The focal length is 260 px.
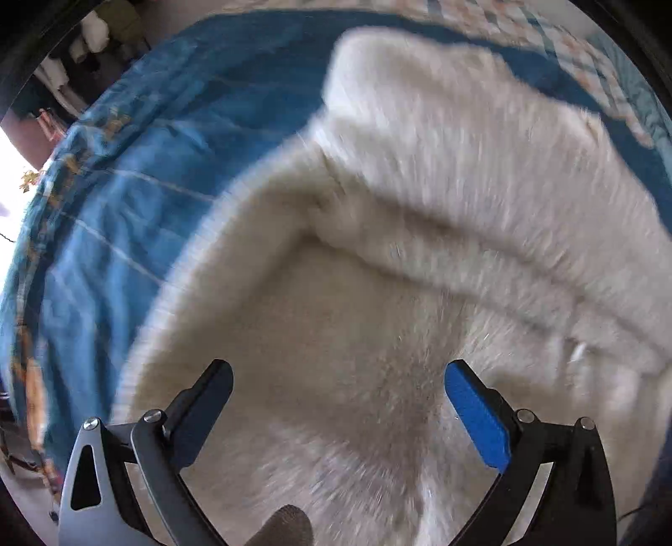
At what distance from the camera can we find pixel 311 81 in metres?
0.191

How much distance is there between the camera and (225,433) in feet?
0.376

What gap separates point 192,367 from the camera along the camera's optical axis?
0.389 feet

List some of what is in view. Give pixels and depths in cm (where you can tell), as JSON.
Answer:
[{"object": "cream fluffy garment", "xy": [420, 261], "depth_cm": 12.9}, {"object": "blue striped bedspread", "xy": [126, 177]}]

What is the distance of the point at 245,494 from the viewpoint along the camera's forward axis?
0.330 ft

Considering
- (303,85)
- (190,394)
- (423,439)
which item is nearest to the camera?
(190,394)

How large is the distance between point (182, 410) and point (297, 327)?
0.249 ft

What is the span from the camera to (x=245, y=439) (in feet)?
0.375

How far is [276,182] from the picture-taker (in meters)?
0.132

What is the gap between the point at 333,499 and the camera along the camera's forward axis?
0.100 meters

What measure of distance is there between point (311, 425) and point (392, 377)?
0.048 m

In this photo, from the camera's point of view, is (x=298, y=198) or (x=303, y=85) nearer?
(x=298, y=198)

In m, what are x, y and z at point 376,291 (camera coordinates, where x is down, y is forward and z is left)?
(0.002, 0.138, -0.021)

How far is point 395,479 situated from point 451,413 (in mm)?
46

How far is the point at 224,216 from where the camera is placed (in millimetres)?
124

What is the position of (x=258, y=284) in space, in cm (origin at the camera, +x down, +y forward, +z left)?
(-0.1, 13.8, 4.4)

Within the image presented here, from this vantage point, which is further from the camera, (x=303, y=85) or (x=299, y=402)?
(x=303, y=85)

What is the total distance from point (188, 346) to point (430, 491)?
0.153 meters
